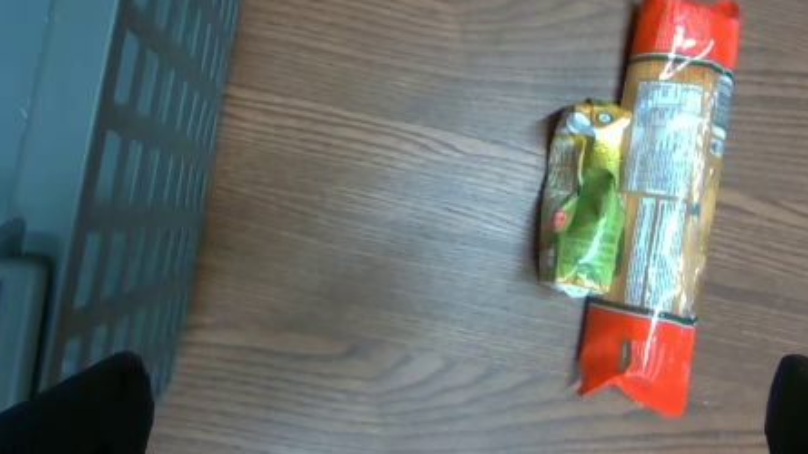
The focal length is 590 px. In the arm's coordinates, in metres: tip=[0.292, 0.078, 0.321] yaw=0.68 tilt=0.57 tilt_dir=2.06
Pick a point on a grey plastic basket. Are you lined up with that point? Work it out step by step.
Grey plastic basket: at (62, 209)
Spot straight below the gripper: (391, 271)
Gap right in the picture ≈ -0.106 m
Gap up in the picture ≈ 0.031 m
Picture right, in the arm's axes = (cos(yaw), sin(yaw)) = (cos(0.68), sin(0.68)) = (0.778, 0.629)
Picture up, in the arm's axes = (-sin(yaw), cos(yaw)) = (-0.629, 0.778)
Move = gap right × picture right + gap up × picture up = -0.106 × (0.778, 0.629) + 0.031 × (-0.629, 0.778) = (-0.102, -0.043) m
New position = tip + move = (0.292, 0.078) + (-0.102, -0.043) = (0.190, 0.035) m
Distance to move = √((-0.102)² + (-0.043)²) = 0.111 m
Lined up (within 0.02 m)? 0.111 ≥ 0.02, so no
